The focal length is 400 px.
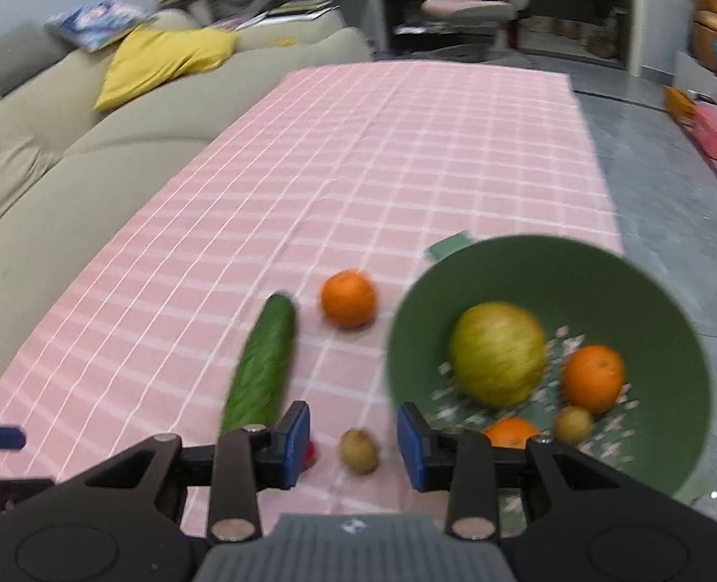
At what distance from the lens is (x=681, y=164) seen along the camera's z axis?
1209mm

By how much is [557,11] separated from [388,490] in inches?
161.92

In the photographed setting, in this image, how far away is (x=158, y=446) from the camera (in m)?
0.083

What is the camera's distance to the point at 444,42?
2.237 m

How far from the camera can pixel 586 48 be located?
7.992 ft

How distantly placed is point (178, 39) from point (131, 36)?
0.201 meters

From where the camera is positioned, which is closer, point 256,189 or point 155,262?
point 155,262

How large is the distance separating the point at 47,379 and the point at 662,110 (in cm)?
257.6

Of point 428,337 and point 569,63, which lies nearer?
point 428,337

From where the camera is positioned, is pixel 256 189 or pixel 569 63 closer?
pixel 256 189

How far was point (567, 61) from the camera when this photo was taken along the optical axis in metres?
2.186

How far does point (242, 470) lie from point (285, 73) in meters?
1.096

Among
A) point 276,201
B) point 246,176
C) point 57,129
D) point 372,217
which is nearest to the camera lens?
point 372,217

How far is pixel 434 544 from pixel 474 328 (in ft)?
0.680

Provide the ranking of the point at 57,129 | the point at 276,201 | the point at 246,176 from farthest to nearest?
the point at 57,129
the point at 246,176
the point at 276,201

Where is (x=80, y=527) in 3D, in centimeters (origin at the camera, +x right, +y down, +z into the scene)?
(-4.3, 3.6, 4.5)

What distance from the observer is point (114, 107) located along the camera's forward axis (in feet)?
3.443

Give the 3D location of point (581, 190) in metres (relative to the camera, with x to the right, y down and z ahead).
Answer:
(0.268, -0.125, 0.433)

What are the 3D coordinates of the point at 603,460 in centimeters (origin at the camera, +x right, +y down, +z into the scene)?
(16.6, 11.2, 22.4)

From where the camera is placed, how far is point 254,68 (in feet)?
3.256

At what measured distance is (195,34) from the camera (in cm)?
116.4

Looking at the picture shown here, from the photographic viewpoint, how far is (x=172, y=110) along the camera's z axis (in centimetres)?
86.0

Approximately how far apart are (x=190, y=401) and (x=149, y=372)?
0.200 ft
